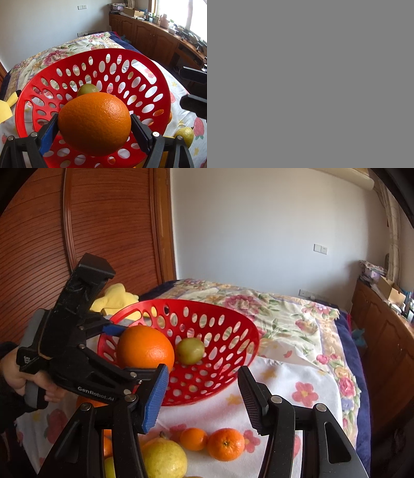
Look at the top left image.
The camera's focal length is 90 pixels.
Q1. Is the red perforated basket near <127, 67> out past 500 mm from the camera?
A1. No

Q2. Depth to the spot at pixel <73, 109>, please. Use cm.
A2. 8.2 cm

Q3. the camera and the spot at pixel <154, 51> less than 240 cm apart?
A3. Yes

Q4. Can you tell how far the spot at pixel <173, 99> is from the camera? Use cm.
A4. 22.5 cm

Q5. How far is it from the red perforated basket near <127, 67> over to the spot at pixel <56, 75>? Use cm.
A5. 16.3 cm

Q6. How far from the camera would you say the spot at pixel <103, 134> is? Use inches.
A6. 2.7 in

